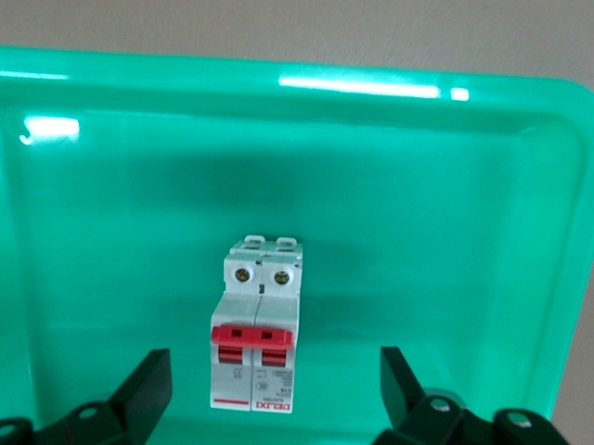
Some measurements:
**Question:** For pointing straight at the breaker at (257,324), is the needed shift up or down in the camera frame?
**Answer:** up

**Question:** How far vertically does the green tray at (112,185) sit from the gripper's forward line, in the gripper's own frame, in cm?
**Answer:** 7.6 centimetres up

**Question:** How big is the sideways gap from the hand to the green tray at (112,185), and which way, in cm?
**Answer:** 9.2 centimetres left

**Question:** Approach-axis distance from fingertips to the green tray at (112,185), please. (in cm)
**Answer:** 4.4 centimetres

